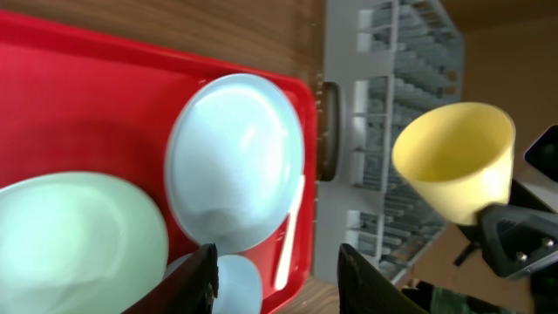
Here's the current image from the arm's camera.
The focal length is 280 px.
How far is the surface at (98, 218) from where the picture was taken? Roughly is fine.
8 in

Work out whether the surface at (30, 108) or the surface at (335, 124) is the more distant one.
the surface at (335, 124)

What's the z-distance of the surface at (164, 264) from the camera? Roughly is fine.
8 in

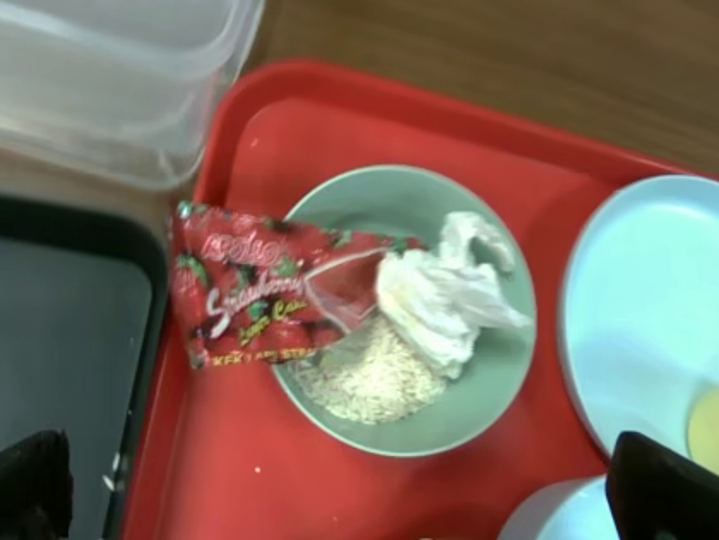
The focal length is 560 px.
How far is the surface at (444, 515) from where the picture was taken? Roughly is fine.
10 in

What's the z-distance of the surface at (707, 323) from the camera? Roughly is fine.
13 in

